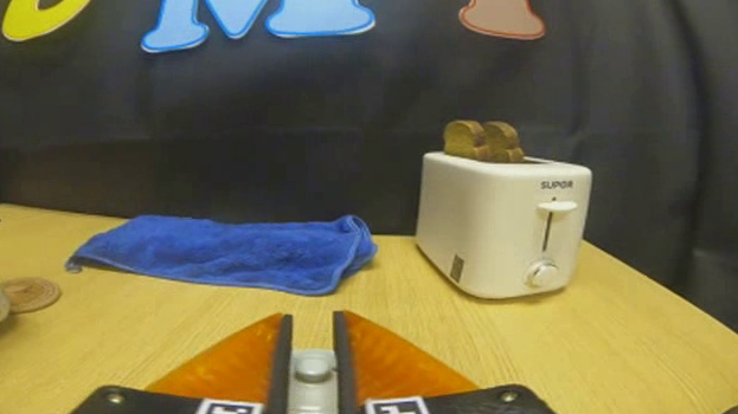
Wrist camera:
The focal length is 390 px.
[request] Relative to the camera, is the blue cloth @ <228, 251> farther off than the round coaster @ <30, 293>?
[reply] Yes
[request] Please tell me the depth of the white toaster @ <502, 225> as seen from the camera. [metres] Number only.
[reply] 0.330
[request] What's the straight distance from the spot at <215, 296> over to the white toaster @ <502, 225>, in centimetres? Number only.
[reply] 28.6
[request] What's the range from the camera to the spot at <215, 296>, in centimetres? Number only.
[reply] 34.2
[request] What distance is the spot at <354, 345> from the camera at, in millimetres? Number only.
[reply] 117
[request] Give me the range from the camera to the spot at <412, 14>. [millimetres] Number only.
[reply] 488
